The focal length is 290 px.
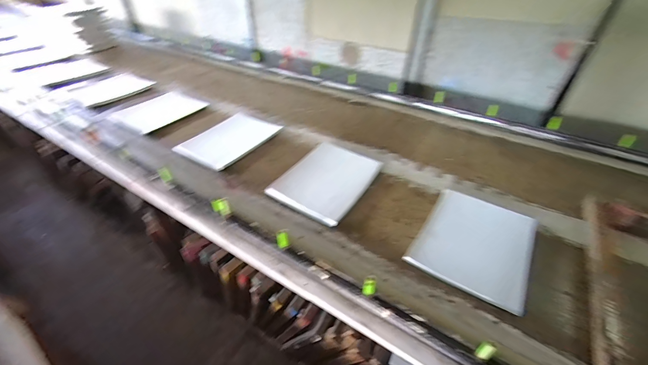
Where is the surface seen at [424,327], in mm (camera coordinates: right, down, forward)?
(161, 233, 460)

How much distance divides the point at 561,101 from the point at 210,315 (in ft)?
6.409

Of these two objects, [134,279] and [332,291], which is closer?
[332,291]

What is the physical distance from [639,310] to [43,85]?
6.899 ft

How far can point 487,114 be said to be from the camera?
102.7 centimetres

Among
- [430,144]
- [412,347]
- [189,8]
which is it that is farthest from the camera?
[189,8]

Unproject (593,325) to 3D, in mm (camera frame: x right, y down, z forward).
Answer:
(463, 246, 490)

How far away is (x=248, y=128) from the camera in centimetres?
93.4

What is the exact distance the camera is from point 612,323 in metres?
0.491

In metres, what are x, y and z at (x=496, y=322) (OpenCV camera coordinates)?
(0.302, 0.245, 0.501)

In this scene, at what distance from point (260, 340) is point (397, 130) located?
1.079 meters

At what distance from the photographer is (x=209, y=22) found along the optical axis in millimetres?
2031

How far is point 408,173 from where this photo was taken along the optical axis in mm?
826

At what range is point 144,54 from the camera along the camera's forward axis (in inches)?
63.99

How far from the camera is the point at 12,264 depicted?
4.505 feet

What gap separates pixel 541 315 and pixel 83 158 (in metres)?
1.233

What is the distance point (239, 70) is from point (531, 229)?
1.365 metres

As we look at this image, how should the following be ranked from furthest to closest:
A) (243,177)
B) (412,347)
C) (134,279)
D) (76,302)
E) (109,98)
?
(134,279) → (76,302) → (109,98) → (243,177) → (412,347)

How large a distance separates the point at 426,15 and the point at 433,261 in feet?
3.774

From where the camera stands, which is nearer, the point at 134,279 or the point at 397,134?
the point at 397,134

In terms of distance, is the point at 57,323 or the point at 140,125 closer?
the point at 140,125

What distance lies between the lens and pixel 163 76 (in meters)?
1.385

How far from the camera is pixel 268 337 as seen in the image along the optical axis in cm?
128.6
